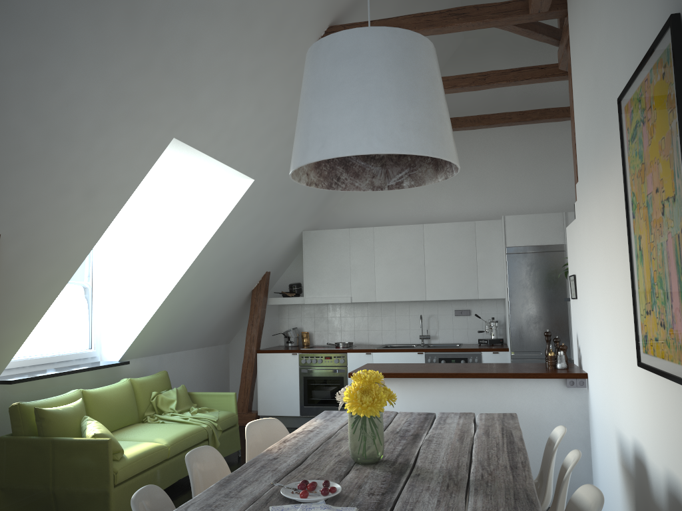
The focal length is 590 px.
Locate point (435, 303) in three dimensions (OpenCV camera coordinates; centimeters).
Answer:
(117, 60, 735)

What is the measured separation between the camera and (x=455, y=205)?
7.39m

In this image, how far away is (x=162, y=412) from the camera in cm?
543

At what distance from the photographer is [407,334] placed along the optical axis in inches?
292

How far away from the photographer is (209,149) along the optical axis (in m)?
4.45

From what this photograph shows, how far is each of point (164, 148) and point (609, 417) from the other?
3.24 m

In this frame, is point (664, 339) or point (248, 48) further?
point (248, 48)

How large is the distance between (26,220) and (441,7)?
4711 mm

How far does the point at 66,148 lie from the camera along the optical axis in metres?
3.28

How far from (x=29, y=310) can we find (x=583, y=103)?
3865mm

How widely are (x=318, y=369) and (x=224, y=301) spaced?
52.9 inches

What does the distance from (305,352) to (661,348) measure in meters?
5.09

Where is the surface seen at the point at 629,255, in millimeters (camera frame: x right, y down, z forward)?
(1255, -1, 2573)

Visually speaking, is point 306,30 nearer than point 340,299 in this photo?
Yes

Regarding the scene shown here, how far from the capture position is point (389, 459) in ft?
7.93

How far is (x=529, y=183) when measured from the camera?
719 centimetres

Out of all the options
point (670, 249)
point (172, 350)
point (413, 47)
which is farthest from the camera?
point (172, 350)

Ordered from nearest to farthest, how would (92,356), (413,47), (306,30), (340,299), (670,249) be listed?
(670,249) < (413,47) < (306,30) < (92,356) < (340,299)

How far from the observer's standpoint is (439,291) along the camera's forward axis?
6.90m

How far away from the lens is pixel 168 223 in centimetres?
557

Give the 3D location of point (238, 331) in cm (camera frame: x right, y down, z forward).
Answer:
(-137, 102, 794)

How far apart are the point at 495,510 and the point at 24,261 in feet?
10.2

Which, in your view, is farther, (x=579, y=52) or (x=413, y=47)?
(x=579, y=52)
